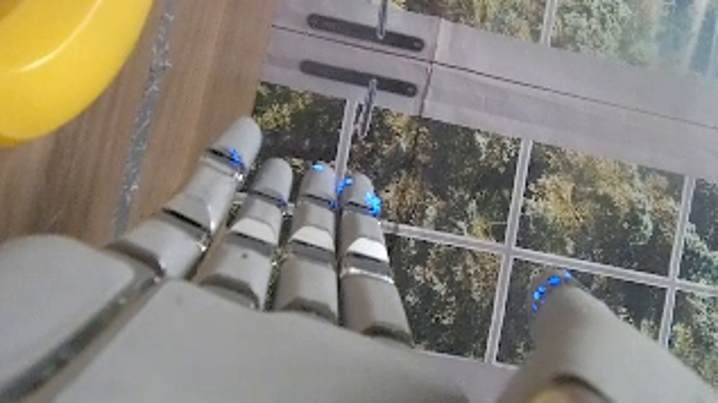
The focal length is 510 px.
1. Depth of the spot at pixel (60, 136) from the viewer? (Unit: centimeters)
19.9
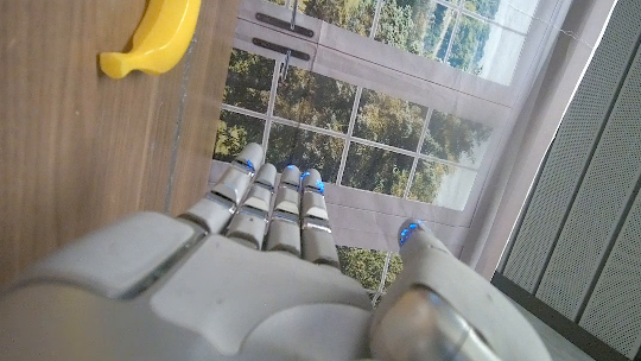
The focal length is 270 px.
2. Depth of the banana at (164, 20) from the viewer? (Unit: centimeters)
21.6
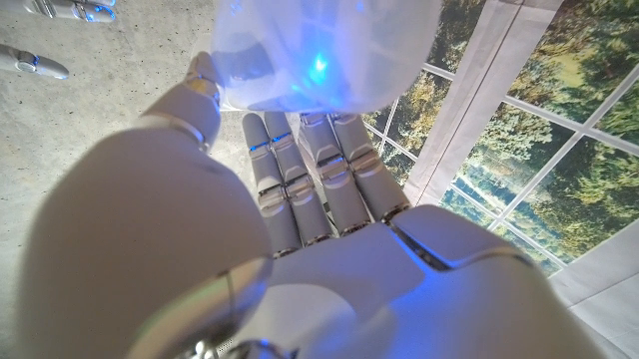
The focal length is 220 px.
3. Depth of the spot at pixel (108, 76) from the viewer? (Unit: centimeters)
61.0
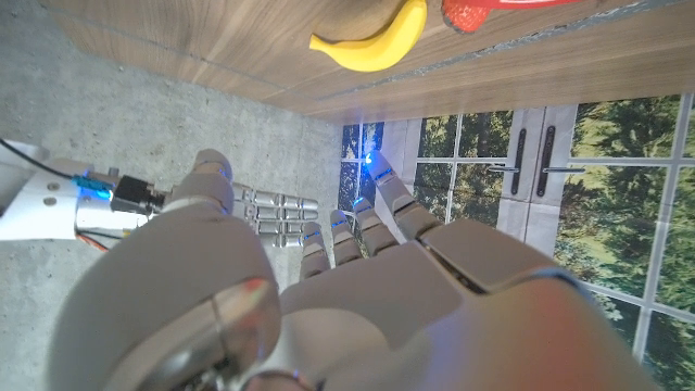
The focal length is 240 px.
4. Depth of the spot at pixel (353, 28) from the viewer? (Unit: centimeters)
30.4
